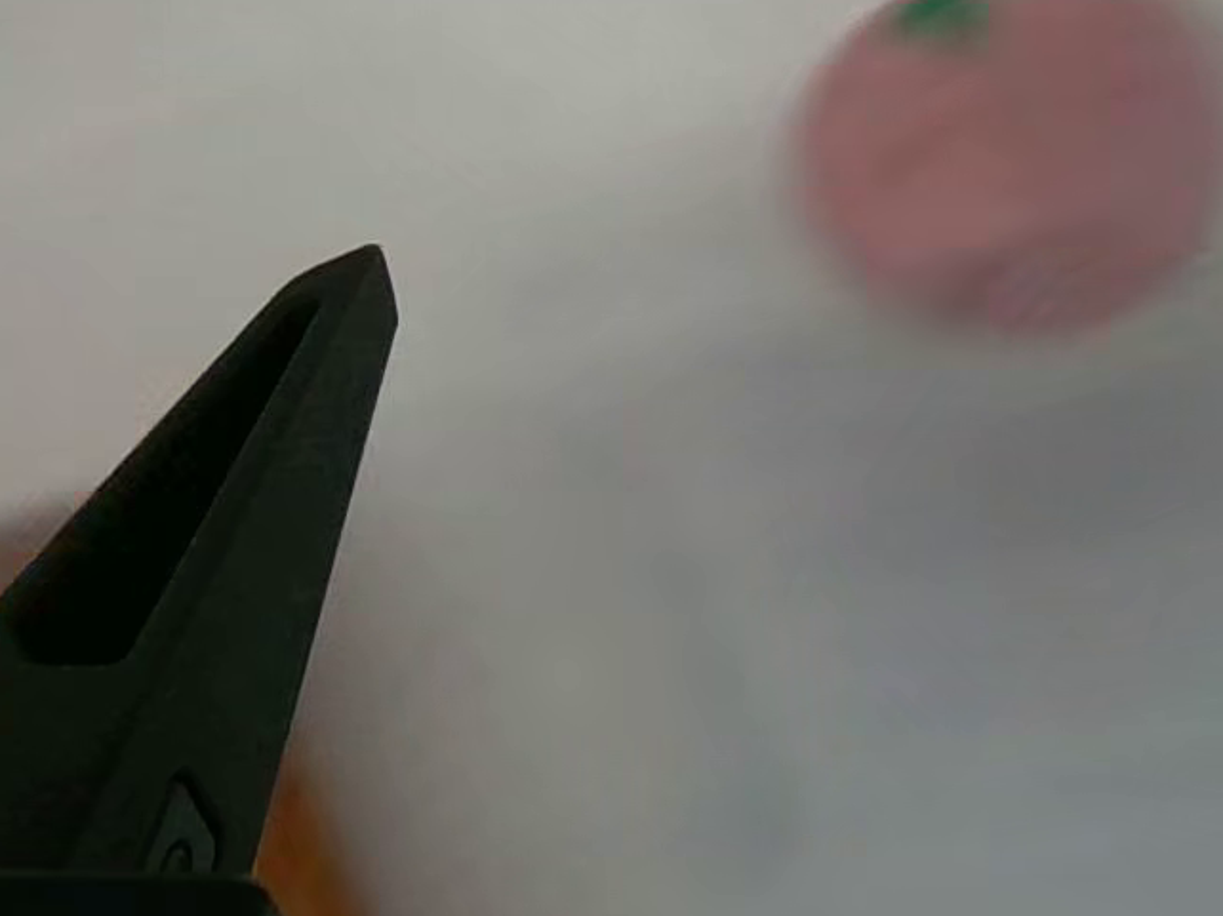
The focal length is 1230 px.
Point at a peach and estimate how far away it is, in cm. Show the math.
Pixel: (1014, 138)
Opposite edges: (812, 78), (1222, 195)
Apparent span = sqrt((1222 - 812)^2 + (195 - 78)^2) = 426 px
True span: about 8.7 cm
Depth = focal length * true span / apparent span = 1230 * 8.7 / 426 = 25.1 cm
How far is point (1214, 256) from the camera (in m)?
0.25
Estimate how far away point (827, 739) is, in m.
0.29
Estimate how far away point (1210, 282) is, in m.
0.25
